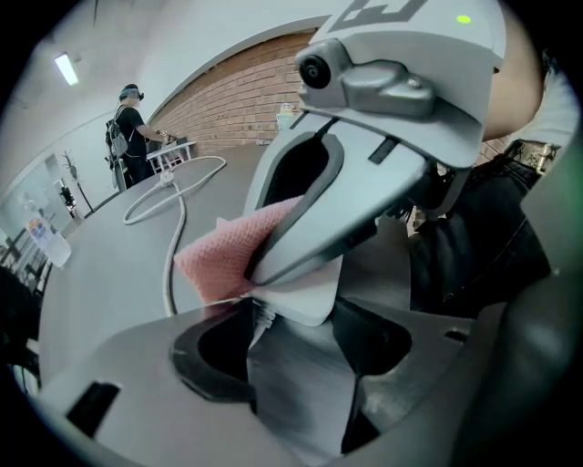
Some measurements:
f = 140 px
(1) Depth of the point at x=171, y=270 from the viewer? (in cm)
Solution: 12.5 centimeters.
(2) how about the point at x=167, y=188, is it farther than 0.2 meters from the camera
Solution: Yes.
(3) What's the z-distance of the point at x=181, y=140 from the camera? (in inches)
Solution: 52.9 inches.
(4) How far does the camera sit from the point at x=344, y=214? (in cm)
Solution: 6.1 centimeters.
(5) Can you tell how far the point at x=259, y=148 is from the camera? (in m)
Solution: 0.614 meters.
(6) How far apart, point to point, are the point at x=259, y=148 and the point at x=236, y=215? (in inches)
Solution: 22.6 inches.
